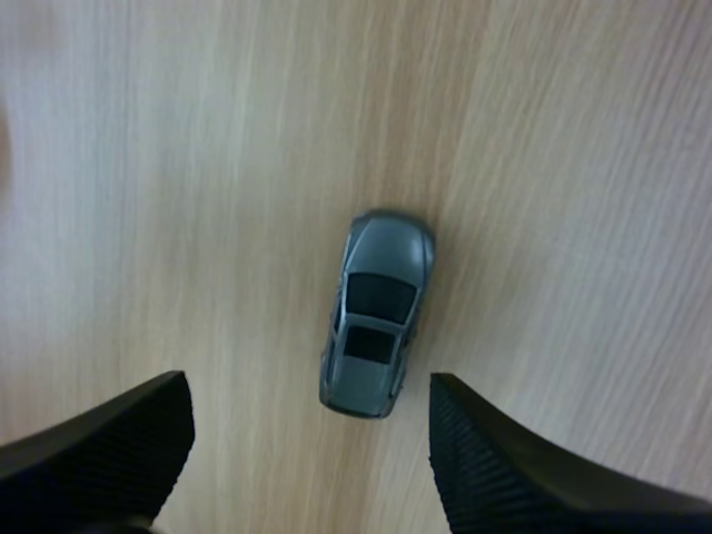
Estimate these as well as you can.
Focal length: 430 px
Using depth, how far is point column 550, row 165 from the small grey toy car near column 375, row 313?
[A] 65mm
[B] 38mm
A
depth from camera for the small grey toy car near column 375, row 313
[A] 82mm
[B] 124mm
B
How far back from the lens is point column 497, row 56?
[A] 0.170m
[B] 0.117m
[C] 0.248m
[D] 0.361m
B
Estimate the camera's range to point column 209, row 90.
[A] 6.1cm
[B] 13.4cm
B
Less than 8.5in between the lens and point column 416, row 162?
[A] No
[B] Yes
B
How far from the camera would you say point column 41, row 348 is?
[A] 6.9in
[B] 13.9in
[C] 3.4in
A
